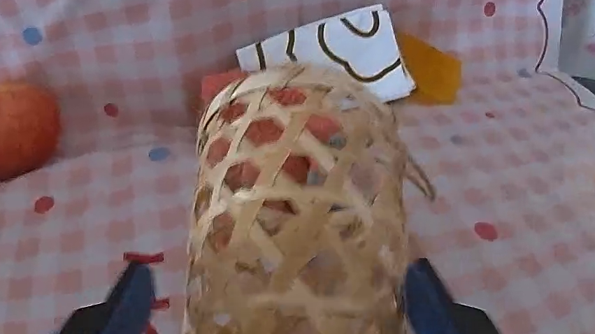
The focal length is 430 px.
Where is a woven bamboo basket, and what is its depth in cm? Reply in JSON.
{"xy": [295, 311], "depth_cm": 9.9}
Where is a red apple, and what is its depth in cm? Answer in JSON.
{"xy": [8, 129], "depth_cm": 25.2}
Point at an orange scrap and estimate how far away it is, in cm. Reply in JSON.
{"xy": [431, 77], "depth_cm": 35.2}
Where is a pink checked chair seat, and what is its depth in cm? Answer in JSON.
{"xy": [64, 241], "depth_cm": 22.4}
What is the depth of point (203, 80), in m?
0.302
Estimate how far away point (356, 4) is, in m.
0.326
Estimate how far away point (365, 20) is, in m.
0.308
